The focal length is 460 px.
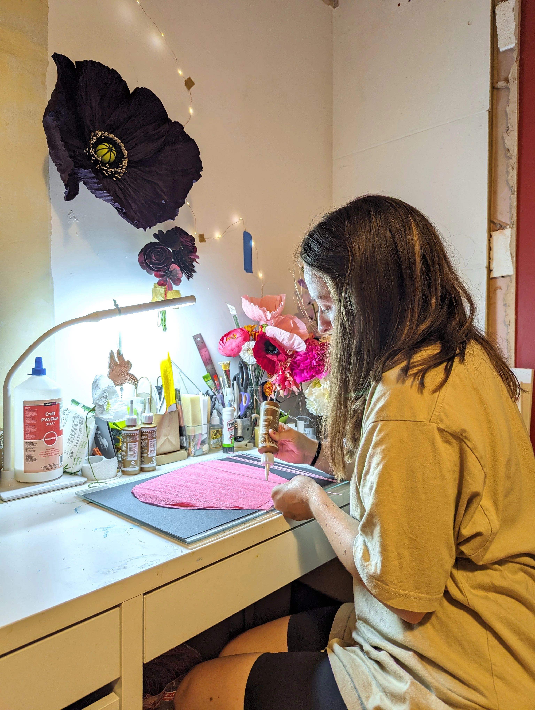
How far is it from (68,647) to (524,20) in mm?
1960

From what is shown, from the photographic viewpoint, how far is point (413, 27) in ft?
5.50

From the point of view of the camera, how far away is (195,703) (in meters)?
0.78

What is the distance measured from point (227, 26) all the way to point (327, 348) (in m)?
1.16

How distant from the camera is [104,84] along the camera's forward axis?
1.14 meters

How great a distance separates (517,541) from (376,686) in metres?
0.29

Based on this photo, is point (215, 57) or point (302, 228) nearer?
point (215, 57)

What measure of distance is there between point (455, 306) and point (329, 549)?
23.9 inches

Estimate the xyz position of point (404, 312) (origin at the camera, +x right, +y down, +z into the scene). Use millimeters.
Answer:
(221, -68, 739)

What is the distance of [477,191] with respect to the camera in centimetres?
152

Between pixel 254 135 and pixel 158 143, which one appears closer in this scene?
pixel 158 143

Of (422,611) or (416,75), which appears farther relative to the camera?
(416,75)

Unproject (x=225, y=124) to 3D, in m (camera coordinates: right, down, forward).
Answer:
(-0.14, -0.77, 1.54)

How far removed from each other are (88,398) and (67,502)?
336mm

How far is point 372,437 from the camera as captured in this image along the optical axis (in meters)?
0.64

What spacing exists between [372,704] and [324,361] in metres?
0.79

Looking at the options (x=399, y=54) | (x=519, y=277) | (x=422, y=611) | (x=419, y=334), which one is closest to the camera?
(x=422, y=611)

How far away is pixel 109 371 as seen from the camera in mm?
1195

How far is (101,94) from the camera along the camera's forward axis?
1137mm

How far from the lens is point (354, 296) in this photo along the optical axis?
2.49 feet

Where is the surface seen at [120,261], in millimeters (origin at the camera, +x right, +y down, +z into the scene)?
(-410, -261, 1276)

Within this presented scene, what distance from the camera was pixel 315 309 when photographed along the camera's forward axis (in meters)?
1.71

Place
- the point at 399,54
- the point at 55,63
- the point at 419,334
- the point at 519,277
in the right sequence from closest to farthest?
the point at 419,334 → the point at 55,63 → the point at 519,277 → the point at 399,54
